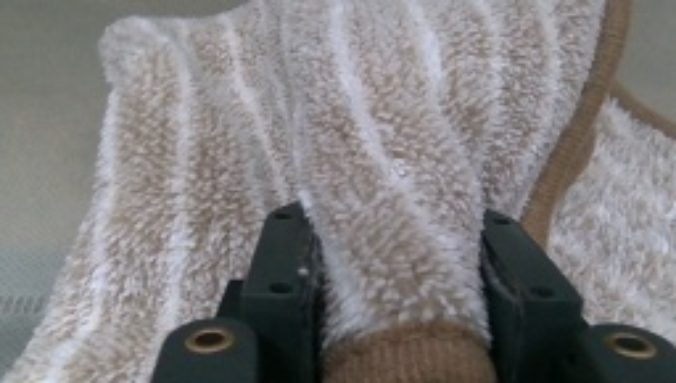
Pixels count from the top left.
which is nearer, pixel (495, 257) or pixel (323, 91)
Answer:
pixel (495, 257)
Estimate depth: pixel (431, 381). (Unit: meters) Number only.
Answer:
0.074
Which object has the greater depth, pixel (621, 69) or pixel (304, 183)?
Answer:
pixel (621, 69)
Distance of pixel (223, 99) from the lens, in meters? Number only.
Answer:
0.148
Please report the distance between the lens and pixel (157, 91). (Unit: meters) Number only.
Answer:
0.148
